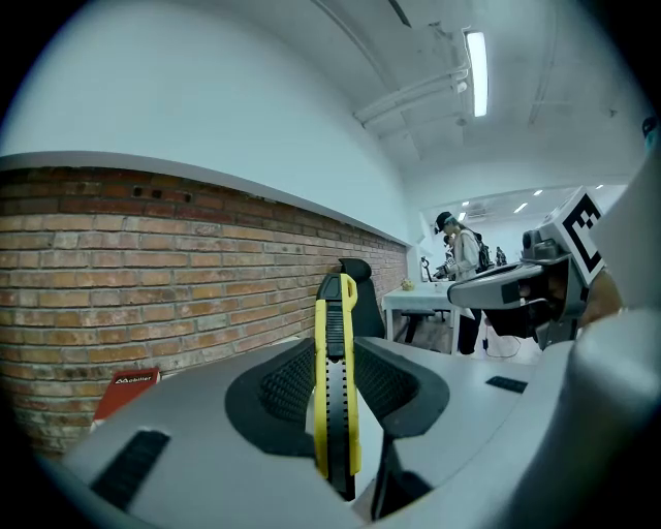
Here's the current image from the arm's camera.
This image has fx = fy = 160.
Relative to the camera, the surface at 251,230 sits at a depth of 0.642 m.
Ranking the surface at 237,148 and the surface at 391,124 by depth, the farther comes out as the surface at 391,124.
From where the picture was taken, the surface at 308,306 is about 0.871 m away.
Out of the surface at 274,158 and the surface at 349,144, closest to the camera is the surface at 274,158.
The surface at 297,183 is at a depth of 0.715 m.
